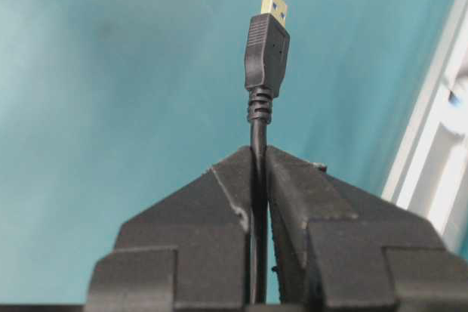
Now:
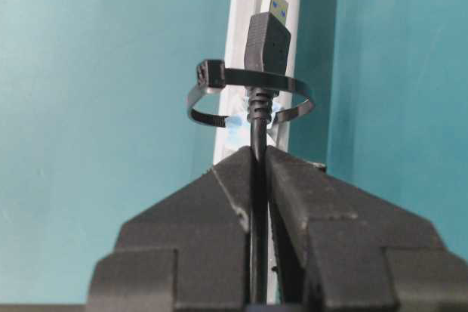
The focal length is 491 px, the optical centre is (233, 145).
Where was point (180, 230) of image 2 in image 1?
on the gripper
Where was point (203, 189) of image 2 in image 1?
on the gripper
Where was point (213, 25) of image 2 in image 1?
[429, 14]
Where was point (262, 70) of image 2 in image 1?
moved
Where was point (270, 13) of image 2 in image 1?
moved
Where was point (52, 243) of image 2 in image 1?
hidden
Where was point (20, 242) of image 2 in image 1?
[215, 151]
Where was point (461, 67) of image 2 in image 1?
out of view
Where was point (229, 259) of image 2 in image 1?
on the gripper
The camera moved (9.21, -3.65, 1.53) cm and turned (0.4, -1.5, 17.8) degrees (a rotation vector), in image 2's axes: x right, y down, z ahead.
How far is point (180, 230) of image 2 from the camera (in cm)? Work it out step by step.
In image 1: it moves with the camera, so can't triangulate
Estimated depth ≈ 7.7 cm
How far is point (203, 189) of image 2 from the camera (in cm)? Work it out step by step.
In image 1: it moves with the camera, so can't triangulate
Estimated depth ≈ 10.2 cm
